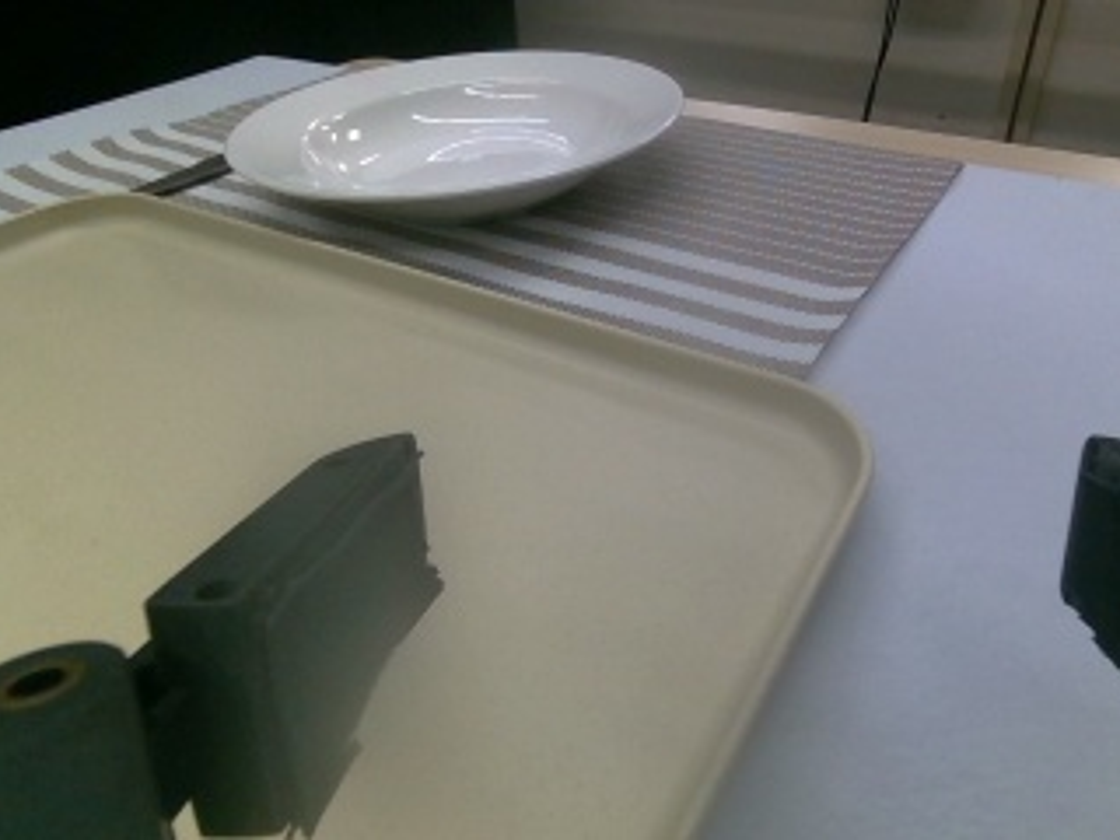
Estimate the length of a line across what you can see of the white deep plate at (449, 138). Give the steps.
Real size ≈ 19.3 cm
Edges: (232, 136), (659, 136)
Size in the image = 659 - 232 = 427 px
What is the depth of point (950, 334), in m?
0.256
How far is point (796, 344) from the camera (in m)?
0.251
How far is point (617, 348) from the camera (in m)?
0.240
